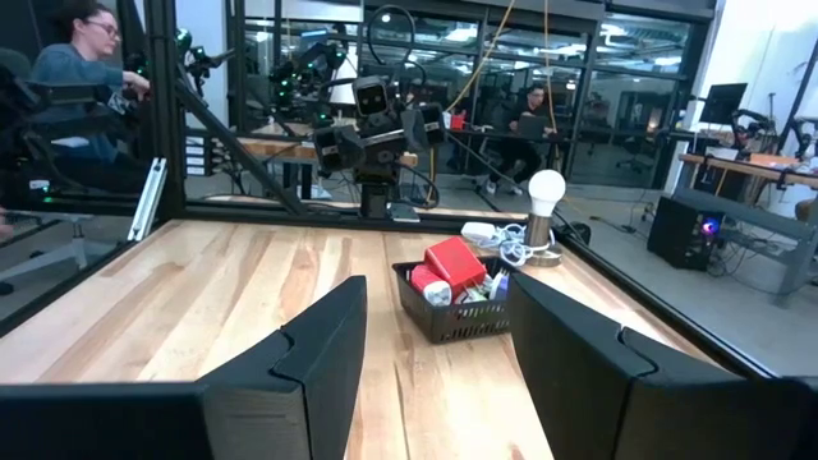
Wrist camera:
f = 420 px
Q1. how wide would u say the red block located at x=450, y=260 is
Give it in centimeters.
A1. 5.9 centimeters

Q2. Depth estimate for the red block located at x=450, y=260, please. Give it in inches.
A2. 17.9 inches

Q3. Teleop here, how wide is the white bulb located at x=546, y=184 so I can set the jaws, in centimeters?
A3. 5.5 centimeters

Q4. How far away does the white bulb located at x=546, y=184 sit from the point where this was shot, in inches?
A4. 26.9 inches

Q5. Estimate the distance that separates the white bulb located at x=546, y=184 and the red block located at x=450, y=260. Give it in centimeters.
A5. 31.1 centimeters

